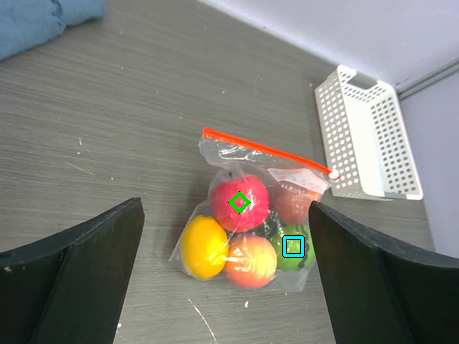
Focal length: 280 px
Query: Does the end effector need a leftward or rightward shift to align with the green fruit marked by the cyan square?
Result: Right
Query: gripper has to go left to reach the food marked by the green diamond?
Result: No
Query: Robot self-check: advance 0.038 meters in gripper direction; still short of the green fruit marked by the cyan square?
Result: Yes
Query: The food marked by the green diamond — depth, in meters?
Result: 0.351 meters
